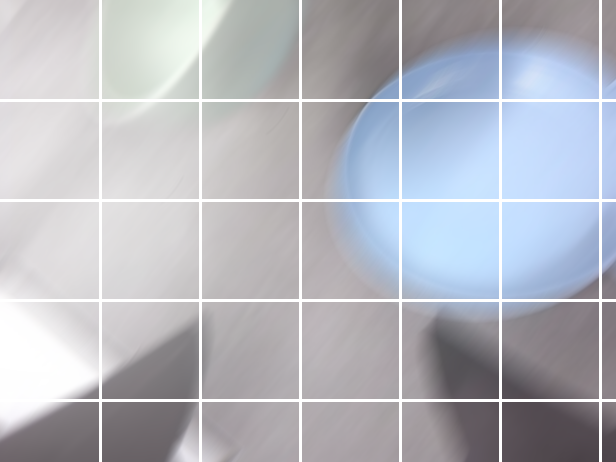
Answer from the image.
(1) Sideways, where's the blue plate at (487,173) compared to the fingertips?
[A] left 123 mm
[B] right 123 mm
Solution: [B] right 123 mm
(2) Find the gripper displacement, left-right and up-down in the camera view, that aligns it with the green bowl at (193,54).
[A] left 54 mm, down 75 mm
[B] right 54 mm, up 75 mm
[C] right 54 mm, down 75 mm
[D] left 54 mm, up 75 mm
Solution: [D] left 54 mm, up 75 mm
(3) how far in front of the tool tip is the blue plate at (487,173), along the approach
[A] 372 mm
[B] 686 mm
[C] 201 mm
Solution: [C] 201 mm
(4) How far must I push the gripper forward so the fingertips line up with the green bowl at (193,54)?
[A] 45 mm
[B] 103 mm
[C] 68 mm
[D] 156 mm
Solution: [B] 103 mm
